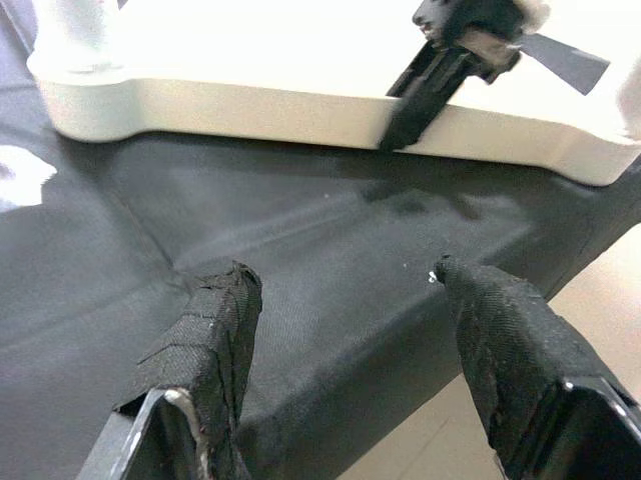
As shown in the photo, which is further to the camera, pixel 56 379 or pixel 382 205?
pixel 382 205

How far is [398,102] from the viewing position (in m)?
0.226

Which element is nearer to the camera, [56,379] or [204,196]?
[56,379]

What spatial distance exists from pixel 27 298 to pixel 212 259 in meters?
0.065

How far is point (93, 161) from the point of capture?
202 millimetres

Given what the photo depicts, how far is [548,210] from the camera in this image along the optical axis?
250 millimetres

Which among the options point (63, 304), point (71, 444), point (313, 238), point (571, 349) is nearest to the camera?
point (571, 349)

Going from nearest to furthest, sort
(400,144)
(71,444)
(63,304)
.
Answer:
(71,444) < (63,304) < (400,144)

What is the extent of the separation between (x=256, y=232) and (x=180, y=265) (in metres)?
0.038

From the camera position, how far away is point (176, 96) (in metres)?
0.214

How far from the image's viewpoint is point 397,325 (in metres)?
0.167

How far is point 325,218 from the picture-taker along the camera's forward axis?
0.203m

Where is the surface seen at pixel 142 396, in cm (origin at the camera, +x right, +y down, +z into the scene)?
(-2.7, 2.3, 6.0)

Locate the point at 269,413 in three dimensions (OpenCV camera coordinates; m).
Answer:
(-0.017, 0.056, 0.132)

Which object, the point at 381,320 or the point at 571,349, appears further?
the point at 381,320

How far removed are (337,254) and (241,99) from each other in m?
0.101

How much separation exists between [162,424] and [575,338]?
66 mm

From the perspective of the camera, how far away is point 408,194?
0.755ft

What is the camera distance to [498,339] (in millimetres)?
75

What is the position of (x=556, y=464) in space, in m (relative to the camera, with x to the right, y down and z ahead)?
(0.036, 0.035, 0.063)

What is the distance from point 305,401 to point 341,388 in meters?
0.016

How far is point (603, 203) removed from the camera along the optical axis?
0.276 m

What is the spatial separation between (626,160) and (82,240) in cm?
31.9
